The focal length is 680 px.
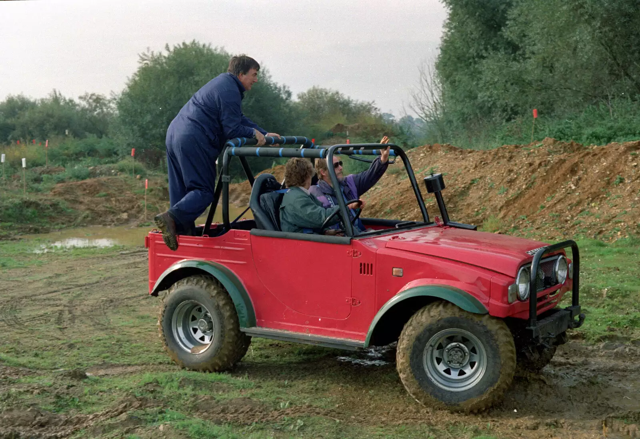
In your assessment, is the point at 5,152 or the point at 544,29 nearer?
the point at 544,29

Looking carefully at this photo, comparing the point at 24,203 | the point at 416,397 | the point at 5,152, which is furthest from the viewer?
the point at 5,152

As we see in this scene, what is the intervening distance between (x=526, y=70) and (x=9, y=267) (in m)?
19.7

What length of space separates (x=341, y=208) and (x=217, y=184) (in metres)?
1.31

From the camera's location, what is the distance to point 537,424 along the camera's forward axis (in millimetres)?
4688

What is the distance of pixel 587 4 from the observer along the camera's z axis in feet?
68.5

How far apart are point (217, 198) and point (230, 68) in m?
1.33

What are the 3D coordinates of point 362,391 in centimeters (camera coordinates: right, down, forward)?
(34, 139, 545)

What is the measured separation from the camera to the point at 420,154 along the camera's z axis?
2038 centimetres

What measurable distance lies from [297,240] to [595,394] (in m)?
2.65

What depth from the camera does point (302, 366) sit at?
620 cm

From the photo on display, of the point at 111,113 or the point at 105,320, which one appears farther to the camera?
the point at 111,113

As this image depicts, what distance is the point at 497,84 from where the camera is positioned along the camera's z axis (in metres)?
25.9

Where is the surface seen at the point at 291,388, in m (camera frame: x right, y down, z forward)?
(-0.23, 1.38, 5.52)

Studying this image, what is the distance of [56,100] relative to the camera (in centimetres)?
4841

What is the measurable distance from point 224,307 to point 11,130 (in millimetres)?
42252

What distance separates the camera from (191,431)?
4301 mm

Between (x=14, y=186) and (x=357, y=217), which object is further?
(x=14, y=186)

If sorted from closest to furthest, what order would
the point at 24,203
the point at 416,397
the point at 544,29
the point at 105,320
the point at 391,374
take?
the point at 416,397 < the point at 391,374 < the point at 105,320 < the point at 24,203 < the point at 544,29

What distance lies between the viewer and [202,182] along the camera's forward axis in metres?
6.12

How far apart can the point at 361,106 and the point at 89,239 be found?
139 feet

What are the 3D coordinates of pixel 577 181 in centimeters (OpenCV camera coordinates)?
(559, -82, 1470)

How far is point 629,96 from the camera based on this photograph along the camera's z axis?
2081 cm
